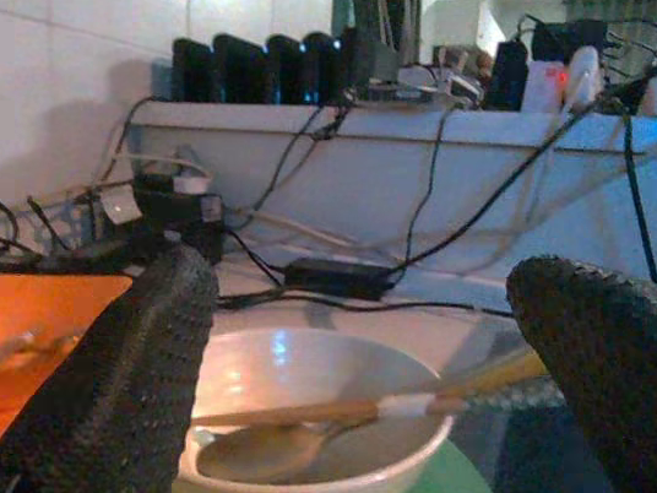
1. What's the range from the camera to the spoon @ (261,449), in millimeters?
about 251 millimeters
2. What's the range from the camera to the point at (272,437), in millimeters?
about 257 millimeters
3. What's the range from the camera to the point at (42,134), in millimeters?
about 684 millimeters
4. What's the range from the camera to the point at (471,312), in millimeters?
about 575 millimeters
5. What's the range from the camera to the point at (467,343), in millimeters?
about 495 millimeters
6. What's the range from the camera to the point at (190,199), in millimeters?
about 667 millimeters
